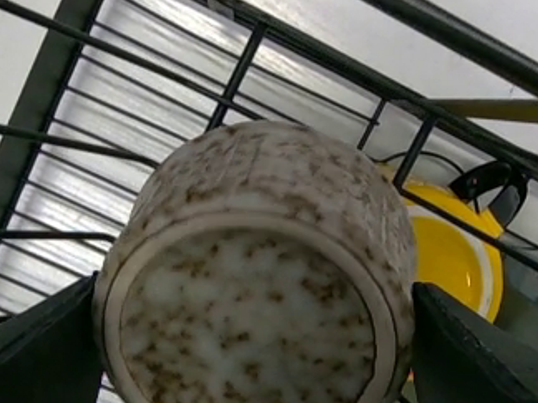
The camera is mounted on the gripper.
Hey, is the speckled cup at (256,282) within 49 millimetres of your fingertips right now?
yes
